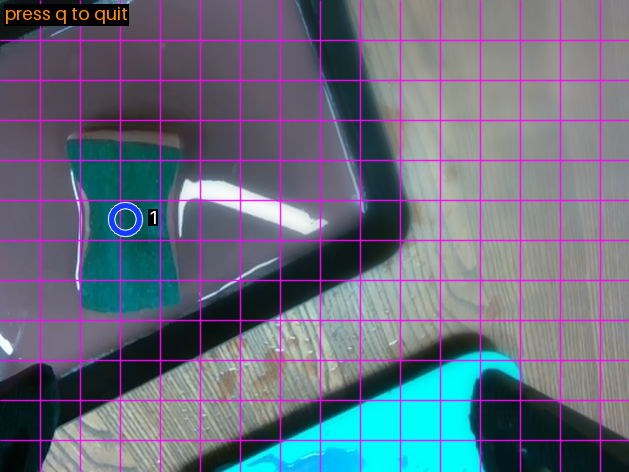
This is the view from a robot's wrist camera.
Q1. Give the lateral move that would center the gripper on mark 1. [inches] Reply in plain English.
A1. I need to move sideways to line up with mark 1, and the move is 2.7 inches left.

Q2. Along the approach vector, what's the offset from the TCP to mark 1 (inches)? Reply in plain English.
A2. Along the tool axis, mark 1 sits beyond the tool tip by 4.8 inches.

